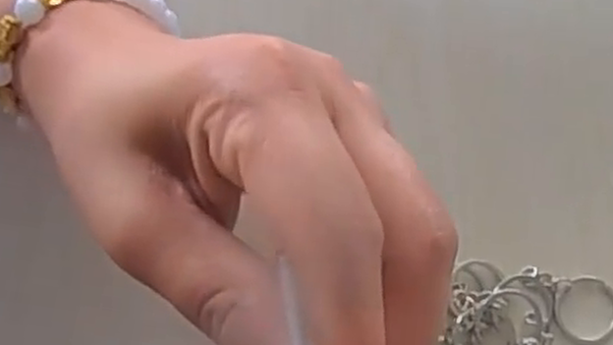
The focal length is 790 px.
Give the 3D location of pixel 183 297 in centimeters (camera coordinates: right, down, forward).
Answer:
(-2.6, 2.6, 16.8)

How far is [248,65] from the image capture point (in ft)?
0.531

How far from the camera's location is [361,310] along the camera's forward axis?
0.143 metres

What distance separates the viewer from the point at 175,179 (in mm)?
175

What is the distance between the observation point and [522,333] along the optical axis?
0.276 m

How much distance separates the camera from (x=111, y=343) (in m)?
0.282

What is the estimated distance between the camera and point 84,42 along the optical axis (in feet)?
0.695

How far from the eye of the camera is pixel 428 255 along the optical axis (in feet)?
0.513

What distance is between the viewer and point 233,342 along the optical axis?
16.1cm

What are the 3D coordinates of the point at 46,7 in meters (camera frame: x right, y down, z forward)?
(-0.068, -0.043, 0.216)

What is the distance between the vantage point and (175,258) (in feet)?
0.548
